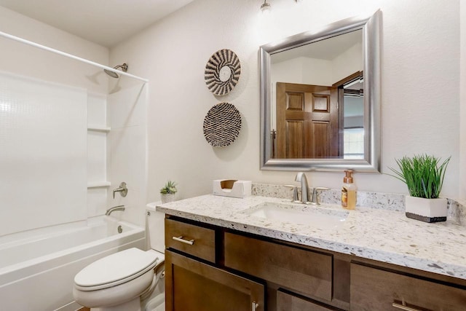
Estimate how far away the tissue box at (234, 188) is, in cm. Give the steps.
Edge pixels: (212, 186), (251, 190)
Real size ≈ 24.9 cm
Apparent size = √((251 - 212)² + (190 - 186)²) = 39 px
Focal length ≈ 220 px
Depth = focal length · real size / apparent size = 220 · 24.9 / 39 = 140.5 cm
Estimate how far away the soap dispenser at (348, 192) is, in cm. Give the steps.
Edge pixels: (349, 169), (348, 209)
Real size ≈ 19.1 cm
Apparent size = √((349 - 348)² + (209 - 169)²) = 40 px
Depth = focal length · real size / apparent size = 220 · 19.1 / 40 = 105.0 cm
